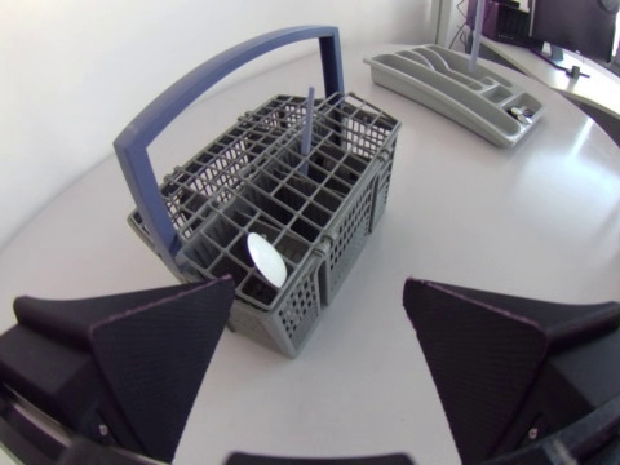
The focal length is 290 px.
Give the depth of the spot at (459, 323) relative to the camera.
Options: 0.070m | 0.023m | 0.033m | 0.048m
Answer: 0.070m
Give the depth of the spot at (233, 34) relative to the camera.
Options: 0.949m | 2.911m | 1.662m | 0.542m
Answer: 0.542m
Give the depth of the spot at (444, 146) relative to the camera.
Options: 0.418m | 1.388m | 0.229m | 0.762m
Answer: 0.418m
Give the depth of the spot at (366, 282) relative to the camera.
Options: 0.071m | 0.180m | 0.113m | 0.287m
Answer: 0.287m
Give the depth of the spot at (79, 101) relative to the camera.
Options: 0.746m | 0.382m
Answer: 0.382m
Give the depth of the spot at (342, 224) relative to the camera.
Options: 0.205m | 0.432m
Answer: 0.205m
